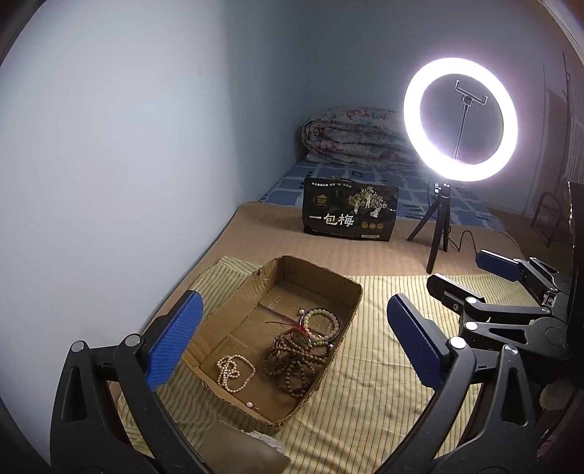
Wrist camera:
Prompt: Compute the depth of the black snack bag in camera coordinates. Measure in cm.
Response: Around 53.6 centimeters.

Prompt: Compute the depth of the folded quilt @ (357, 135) in camera coordinates. Measure in cm.
Response: Around 107.4 centimeters.

Prompt: Compute the depth of the striped yellow cloth in camera coordinates. Measure in cm.
Response: Around 24.8 centimeters.

Prompt: Compute the depth of the shallow cardboard box in camera coordinates. Measure in cm.
Response: Around 38.8 centimeters.

Prompt: Compute the depth of the small tripod in camera coordinates. Measure in cm.
Response: Around 41.2 centimeters.

Prompt: What size is the black snack bag along its longest edge, in cm?
Response: Around 23.7 centimeters.

Prompt: how far between the small tripod @ (445, 205) and the black snack bag @ (348, 211)
Measure in cm.
Response: Around 23.6 centimeters.

